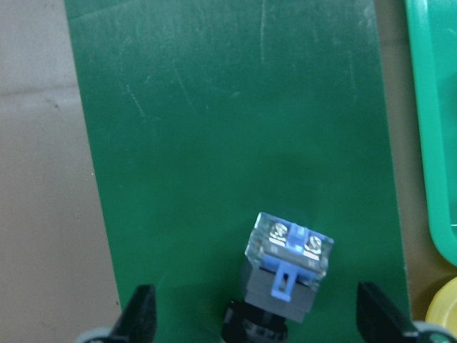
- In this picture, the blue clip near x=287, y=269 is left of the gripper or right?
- right
